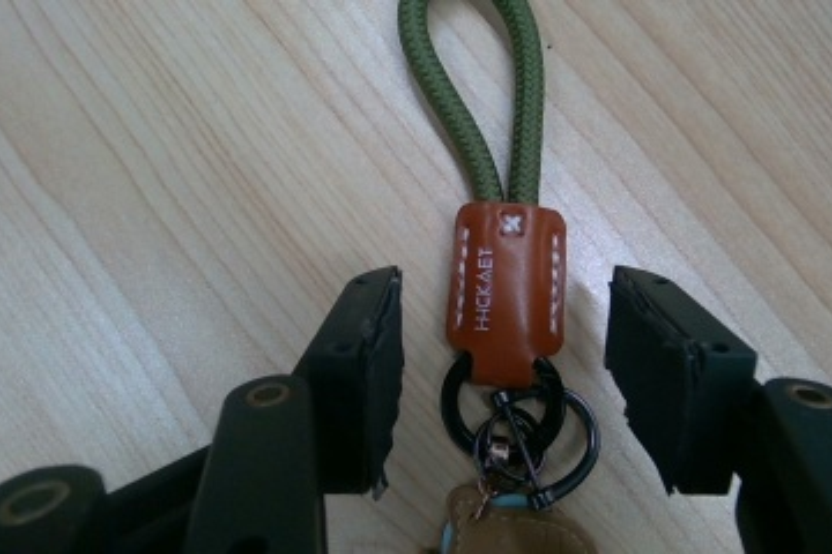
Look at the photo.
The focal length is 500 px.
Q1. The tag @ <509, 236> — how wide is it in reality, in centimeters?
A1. Measured across, the tag @ <509, 236> comes to 2.4 cm.

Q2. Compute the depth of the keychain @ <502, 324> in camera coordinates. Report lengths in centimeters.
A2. The depth of the keychain @ <502, 324> is 10.7 cm.

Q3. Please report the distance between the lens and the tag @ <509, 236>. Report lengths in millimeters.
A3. In camera coordinates, the tag @ <509, 236> has a depth of 109 mm.

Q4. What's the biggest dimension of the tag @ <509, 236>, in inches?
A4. Based on the photo, the length of the tag @ <509, 236> is estimated at 1.5 in.

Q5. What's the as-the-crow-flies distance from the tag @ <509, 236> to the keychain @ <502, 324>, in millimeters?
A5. distance from the tag @ <509, 236> to the keychain @ <502, 324> is roughly 19 mm

